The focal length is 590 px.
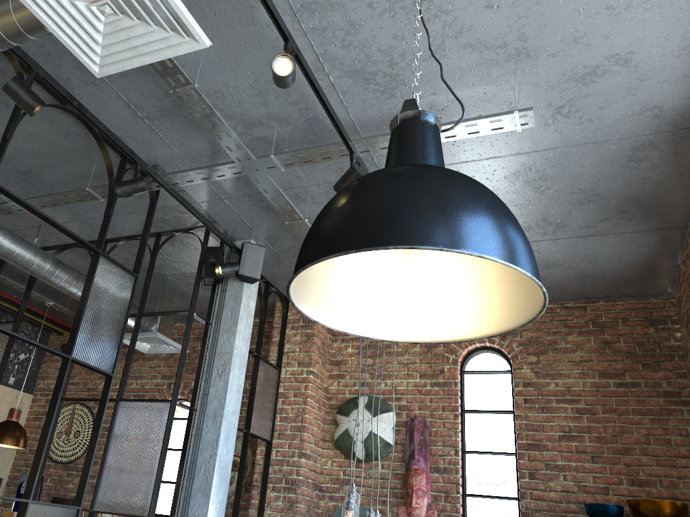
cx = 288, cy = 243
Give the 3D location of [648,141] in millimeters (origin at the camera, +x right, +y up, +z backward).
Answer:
(1756, 499, -2899)

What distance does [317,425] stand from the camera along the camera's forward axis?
490 cm

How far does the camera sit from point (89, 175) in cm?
378

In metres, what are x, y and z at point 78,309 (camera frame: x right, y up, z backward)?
(-1.09, -0.34, -3.10)

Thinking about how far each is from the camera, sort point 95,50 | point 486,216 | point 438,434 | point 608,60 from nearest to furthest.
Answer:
point 486,216
point 95,50
point 608,60
point 438,434

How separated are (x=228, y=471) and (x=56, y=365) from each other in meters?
3.67

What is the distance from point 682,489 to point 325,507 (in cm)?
249

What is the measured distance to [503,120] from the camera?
267 centimetres

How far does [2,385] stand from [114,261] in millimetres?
3867

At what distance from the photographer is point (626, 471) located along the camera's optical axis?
4.01 metres

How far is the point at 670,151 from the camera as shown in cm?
295

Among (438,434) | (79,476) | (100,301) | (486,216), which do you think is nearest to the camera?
(486,216)

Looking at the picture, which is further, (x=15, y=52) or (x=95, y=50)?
(x=15, y=52)

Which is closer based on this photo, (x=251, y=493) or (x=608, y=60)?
(x=608, y=60)

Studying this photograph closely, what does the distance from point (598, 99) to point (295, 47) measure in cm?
141

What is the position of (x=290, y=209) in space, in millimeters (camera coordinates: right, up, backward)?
(13, 220, -3887)

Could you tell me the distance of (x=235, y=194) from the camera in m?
3.80

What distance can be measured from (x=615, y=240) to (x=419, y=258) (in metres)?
2.87

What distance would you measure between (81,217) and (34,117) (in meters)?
1.16

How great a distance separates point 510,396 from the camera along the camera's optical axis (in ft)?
15.3

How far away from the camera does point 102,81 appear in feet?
9.70

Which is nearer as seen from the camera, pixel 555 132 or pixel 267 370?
pixel 555 132

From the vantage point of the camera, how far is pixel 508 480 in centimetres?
440
